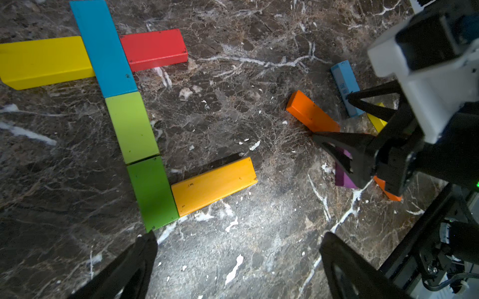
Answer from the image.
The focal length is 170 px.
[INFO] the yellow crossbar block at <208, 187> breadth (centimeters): 3.0
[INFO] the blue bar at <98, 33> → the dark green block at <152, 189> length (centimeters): 14.6
